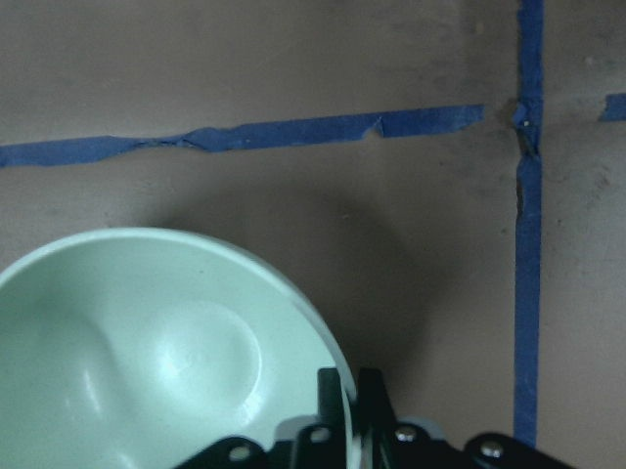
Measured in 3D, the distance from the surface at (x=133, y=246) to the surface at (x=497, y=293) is 14.4 centimetres.
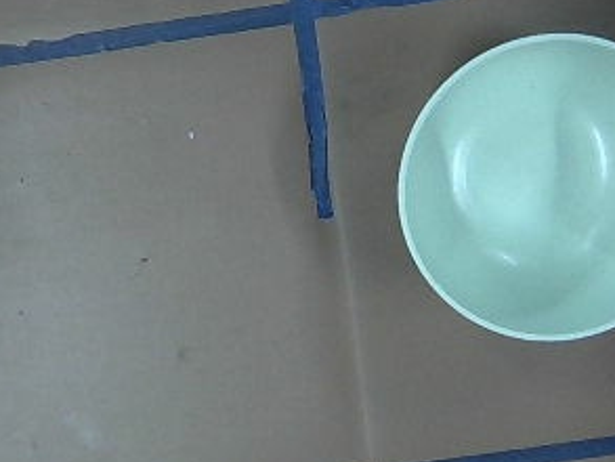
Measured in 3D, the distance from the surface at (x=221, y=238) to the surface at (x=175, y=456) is 11.7 centimetres.
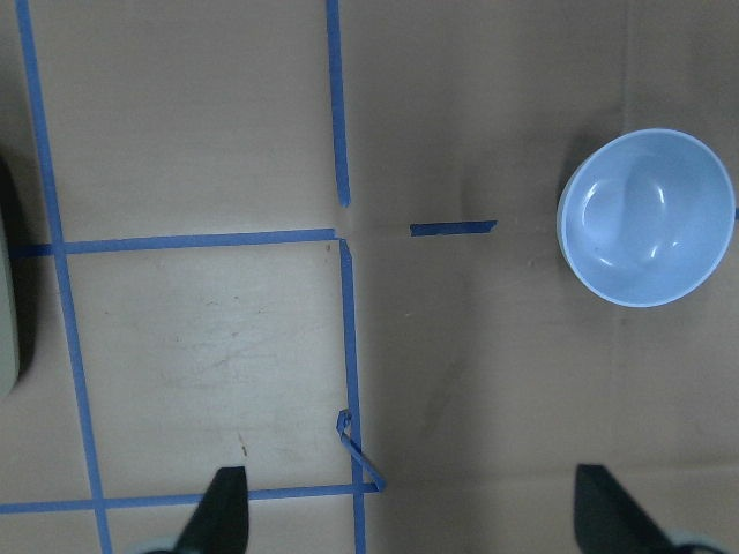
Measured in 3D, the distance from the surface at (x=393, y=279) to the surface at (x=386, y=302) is 2.2 centimetres.
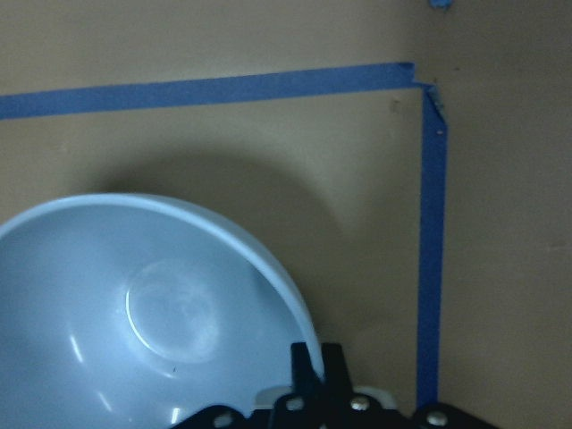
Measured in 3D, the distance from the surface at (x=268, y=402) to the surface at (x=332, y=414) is 2.3 centimetres.
